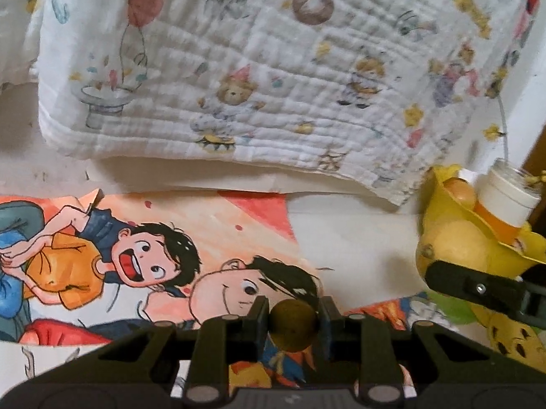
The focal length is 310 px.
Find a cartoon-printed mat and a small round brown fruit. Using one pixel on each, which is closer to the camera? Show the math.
Cartoon-printed mat: at (124, 257), depth ≈ 23.1 cm
Small round brown fruit: at (293, 325), depth ≈ 13.5 cm
Comparison: 13.5 < 23.1
Closer to the camera: small round brown fruit
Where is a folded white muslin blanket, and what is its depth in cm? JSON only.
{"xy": [269, 58], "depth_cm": 21.0}
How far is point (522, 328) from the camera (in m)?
0.34
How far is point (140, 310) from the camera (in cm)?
20.3
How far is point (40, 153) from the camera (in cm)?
19.9
